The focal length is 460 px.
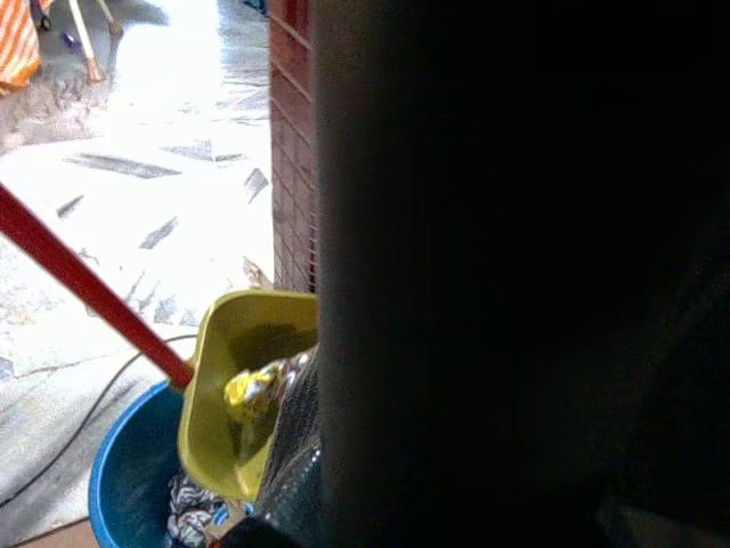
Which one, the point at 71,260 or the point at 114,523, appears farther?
the point at 114,523

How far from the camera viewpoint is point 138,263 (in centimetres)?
114.6

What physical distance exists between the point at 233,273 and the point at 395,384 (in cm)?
113.9

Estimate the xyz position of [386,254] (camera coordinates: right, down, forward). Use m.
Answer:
(0.003, -0.002, 0.062)

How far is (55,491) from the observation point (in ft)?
2.484

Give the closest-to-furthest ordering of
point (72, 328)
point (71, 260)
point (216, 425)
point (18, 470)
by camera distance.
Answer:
point (71, 260), point (216, 425), point (18, 470), point (72, 328)

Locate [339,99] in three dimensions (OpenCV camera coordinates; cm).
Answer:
(-0.3, -2.2, 6.1)

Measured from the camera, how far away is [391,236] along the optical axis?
2.41 inches

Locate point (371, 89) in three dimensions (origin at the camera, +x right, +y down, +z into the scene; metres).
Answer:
(0.001, -0.022, 0.058)

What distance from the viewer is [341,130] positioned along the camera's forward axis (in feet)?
0.201

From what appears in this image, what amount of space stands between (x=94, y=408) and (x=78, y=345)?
161mm

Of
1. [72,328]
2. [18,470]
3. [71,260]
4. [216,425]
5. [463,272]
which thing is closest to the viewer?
[463,272]

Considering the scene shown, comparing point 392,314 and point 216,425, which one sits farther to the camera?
point 216,425

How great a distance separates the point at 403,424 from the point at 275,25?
55.1 centimetres

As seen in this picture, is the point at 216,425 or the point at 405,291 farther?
the point at 216,425

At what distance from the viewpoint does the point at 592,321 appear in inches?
2.38

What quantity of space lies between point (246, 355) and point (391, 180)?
1.921 ft

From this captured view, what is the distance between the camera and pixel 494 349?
6.1 cm

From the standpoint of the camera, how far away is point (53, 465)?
30.94 inches

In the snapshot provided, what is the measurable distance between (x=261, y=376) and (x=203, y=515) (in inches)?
12.66

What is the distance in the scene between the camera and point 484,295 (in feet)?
0.198

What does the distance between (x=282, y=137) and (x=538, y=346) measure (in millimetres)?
578

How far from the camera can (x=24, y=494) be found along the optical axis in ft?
2.461
